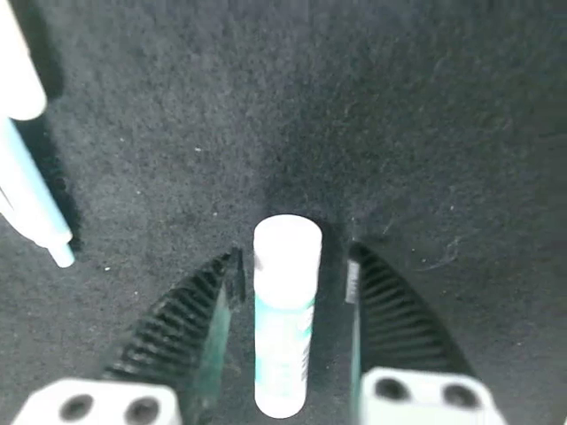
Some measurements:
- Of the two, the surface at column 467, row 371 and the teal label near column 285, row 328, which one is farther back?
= teal label near column 285, row 328
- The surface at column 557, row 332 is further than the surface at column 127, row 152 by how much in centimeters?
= 2.1
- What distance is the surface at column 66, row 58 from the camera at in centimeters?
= 10.7
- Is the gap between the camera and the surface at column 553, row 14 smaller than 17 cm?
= yep
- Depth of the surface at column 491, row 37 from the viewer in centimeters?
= 9.5
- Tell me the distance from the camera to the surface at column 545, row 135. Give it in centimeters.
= 10.6
